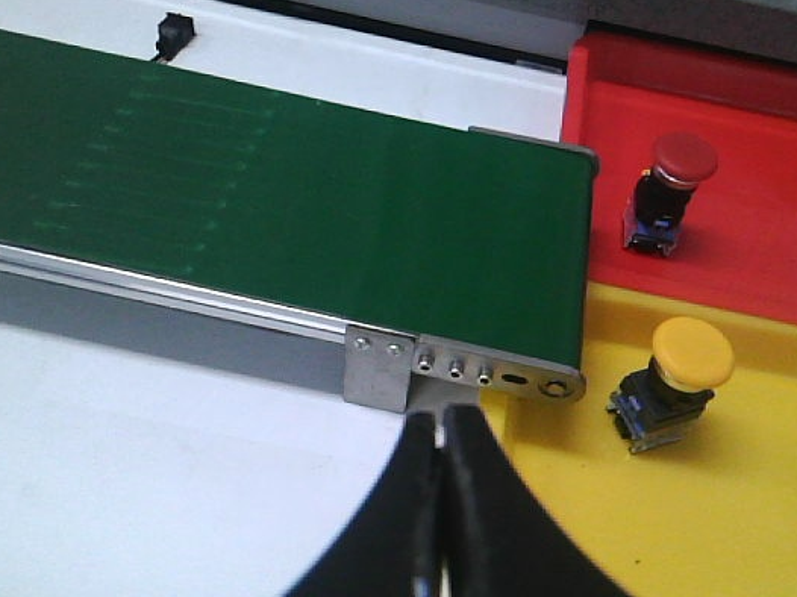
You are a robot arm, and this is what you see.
A crop window starts centred on the image; to bring it closer to the black plug, should it slide left or right?
Answer: left
Which would a vertical shutter slit moving right-to-left across the frame expose first, the yellow button at [691, 350] or the black plug?
Answer: the yellow button
If y increases upward from the bottom of the image, is the y of the yellow button at [691, 350] minus the y of the black plug negative or positive?
Answer: negative
To slide the yellow button at [691, 350] to the horizontal centre of the photo, which way should it move, right or left?
Answer: left
A robot reported the yellow button at [691, 350] as the more distant object compared with the black plug. Was that report accurate?
Answer: no
